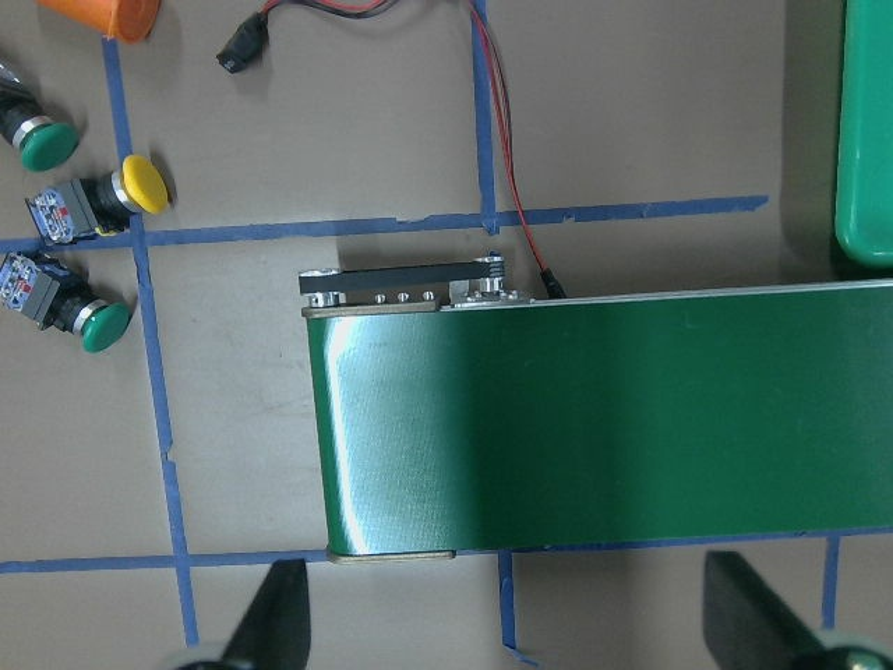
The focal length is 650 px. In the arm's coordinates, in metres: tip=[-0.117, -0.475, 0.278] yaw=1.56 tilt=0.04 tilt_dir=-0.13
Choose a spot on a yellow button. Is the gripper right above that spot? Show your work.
Yellow button: pixel (137, 180)
Going straight down, the gripper lands at: (475, 377)
Error right in the picture ≈ -0.209 m
Error up in the picture ≈ 0.123 m
Picture right, in the arm's axes = (cos(yaw), sin(yaw)) = (cos(1.56), sin(1.56)) = (0.011, 1.000)
Picture up, in the arm's axes = (-sin(yaw), cos(yaw)) = (-1.000, 0.011)
Move = error right × picture right + error up × picture up = -0.209 × (0.011, 1.000) + 0.123 × (-1.000, 0.011) = (-0.125, -0.208) m
New position = tip + move = (-0.117, -0.475) + (-0.125, -0.208) = (-0.242, -0.683) m
Length of the move = √((-0.125)² + (-0.208)²) = 0.243 m
Lined up (within 0.02 m)? 0.243 ≥ 0.02, so no
